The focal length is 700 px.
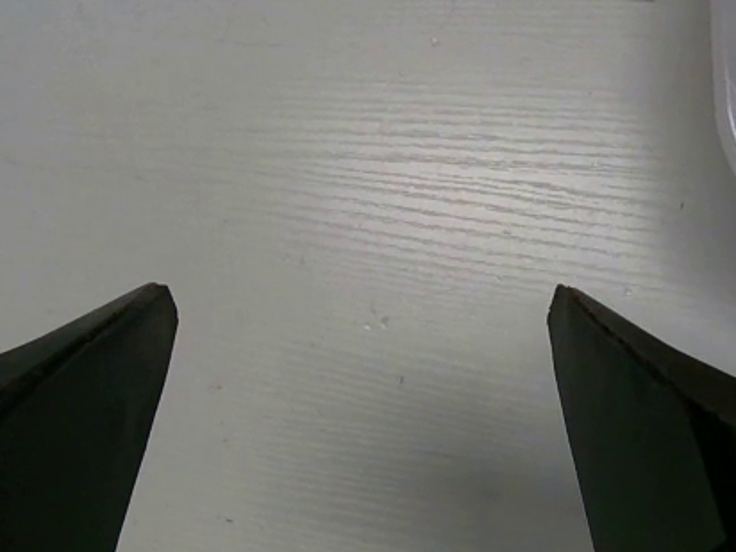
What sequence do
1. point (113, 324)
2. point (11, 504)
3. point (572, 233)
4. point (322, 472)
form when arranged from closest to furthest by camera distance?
point (11, 504) → point (113, 324) → point (572, 233) → point (322, 472)

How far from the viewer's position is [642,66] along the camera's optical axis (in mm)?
246

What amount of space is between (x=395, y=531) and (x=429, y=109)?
0.16m

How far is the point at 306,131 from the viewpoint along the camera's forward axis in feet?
0.93

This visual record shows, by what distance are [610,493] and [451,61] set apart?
19.3 centimetres

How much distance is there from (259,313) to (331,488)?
74 millimetres

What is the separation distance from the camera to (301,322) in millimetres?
281

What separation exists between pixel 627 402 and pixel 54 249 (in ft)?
0.91

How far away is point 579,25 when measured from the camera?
0.25m

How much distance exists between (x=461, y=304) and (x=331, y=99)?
9.7 centimetres

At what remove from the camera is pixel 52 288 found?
0.32 m

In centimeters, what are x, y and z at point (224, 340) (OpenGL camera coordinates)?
(-5.9, -2.6, -29.0)

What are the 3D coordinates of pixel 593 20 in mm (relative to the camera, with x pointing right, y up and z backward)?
(84, 95, -251)

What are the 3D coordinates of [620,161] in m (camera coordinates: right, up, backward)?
(0.091, 0.041, -0.247)

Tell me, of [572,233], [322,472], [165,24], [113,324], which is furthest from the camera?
[165,24]

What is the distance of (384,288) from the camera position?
27.1 centimetres

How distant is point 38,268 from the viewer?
0.32 metres

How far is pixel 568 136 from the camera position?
253mm

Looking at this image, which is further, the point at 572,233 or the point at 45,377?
the point at 572,233

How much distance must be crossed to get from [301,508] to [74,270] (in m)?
0.14

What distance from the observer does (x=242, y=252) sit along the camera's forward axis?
289 millimetres

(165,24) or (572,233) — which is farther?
(165,24)

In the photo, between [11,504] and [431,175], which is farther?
[431,175]
